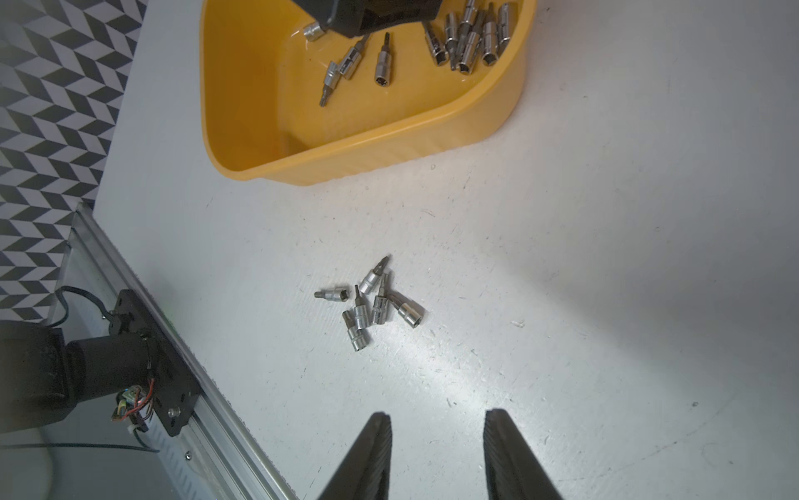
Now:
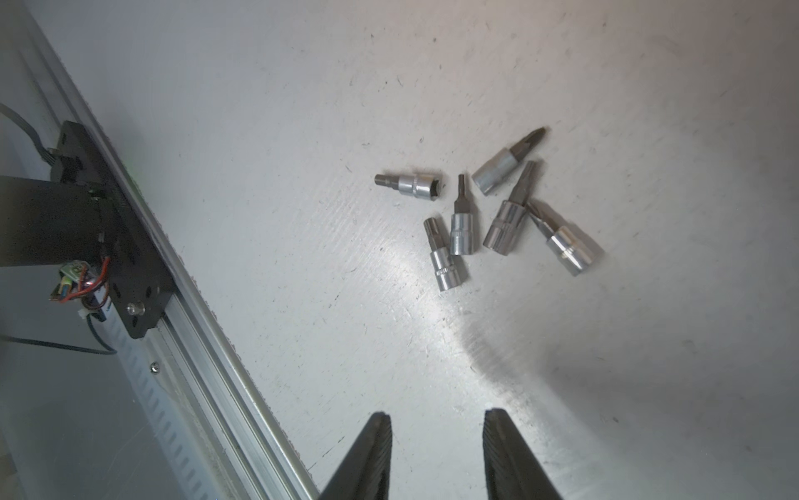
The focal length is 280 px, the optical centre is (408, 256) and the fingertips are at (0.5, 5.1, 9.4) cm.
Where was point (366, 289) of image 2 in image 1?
[320, 360]
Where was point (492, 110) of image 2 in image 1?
[365, 249]
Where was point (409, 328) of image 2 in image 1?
[347, 378]
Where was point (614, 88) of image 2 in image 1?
[413, 233]
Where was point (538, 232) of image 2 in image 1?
[395, 308]
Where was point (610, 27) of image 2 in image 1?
[405, 207]
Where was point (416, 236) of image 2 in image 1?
[342, 322]
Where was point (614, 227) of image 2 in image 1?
[428, 298]
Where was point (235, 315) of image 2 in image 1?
[243, 399]
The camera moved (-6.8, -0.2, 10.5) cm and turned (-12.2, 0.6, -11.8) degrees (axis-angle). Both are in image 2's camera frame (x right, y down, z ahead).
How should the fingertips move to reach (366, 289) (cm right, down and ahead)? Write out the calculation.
Same point in image 1: (320, 360)
Lens distortion: small
Without the rotation = (320, 360) rotated by (12.2, -0.6, 11.8) degrees = (308, 278)
Shift in x = 308 − 366 = -58 px
Pixels from centre = 308 − 408 = -100 px
Depth = (focal length × move right − pixels from centre × move ahead) ÷ shift = (280 × (-6.8) − (-100) × 10.5) ÷ (-58) = (-1904 − (-1050)) ÷ (-58) = -854 ÷ (-58) = 14.7 cm
Right of the camera = (x − centre x) × depth ÷ focal length = (366 − 408) × 14.7 ÷ 280 = -2.2 cm
Down from the camera = (y − centre y) × depth ÷ focal length = (289 − 256) × 14.7 ÷ 280 = 1.7 cm
Offset = (right, down, depth) − fingertips = (-2.2, 1.7, 14.7) − (0.5, 5.1, 9.4) = (-2.7, -3.4, 5.3) cm
Would closing now pinch that exact spot? no
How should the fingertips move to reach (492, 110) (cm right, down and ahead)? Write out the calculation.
Same point in image 1: (365, 249)
Lens distortion: small
Without the rotation = (365, 249) rotated by (12.2, -0.6, 11.8) degrees = (369, 179)
Shift in x = 369 − 492 = -123 px
Pixels from centre = 369 − 408 = -39 px
Depth = (focal length × move right − pixels from centre × move ahead) ÷ shift = (280 × (-6.8) − (-39) × 10.5) ÷ (-123) = (-1904 − (-409.5)) ÷ (-123) = -1494.5 ÷ (-123) = 12.2 cm
Right of the camera ≈ 3.6 cm
Down from the camera ≈ -5.9 cm
Offset = (right, down, depth) − fingertips = (3.6, -5.9, 12.2) − (0.5, 5.1, 9.4) = (3.1, -11.0, 2.8) cm
Would closing now pinch that exact spot? no
